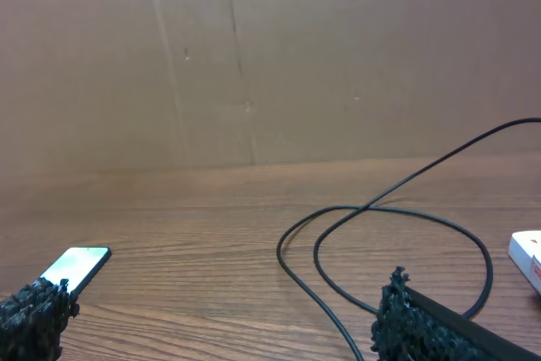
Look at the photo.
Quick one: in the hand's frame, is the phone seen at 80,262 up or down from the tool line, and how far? Down by 0.215 m
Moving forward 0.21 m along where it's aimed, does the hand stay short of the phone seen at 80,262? Yes
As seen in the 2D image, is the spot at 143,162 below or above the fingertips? Above
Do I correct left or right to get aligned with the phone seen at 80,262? Left
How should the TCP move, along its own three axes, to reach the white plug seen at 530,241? Right by 0.290 m, down by 0.111 m and forward by 0.187 m
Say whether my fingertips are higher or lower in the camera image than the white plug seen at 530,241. Lower
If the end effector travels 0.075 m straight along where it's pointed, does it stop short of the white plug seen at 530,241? Yes
